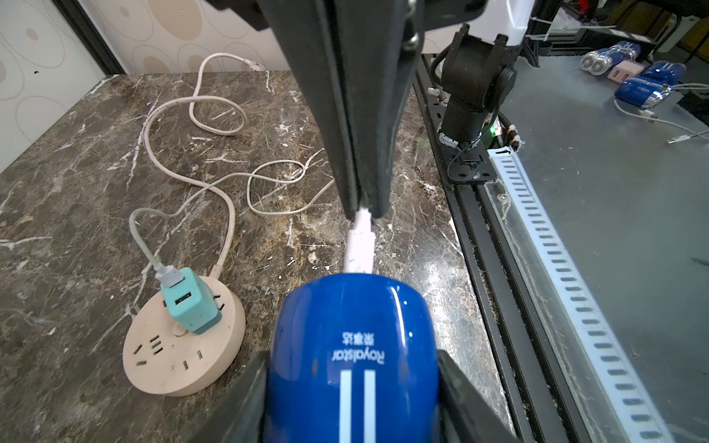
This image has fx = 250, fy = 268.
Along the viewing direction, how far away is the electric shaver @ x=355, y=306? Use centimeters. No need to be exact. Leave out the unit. 8
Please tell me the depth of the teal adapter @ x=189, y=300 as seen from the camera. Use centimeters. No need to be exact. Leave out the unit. 21
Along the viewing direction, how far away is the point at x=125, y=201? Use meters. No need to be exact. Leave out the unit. 0.37
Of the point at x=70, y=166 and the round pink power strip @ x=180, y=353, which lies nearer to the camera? round pink power strip @ x=180, y=353
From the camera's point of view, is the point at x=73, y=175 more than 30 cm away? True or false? true
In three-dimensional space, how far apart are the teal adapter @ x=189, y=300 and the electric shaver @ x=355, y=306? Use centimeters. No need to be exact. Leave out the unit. 19
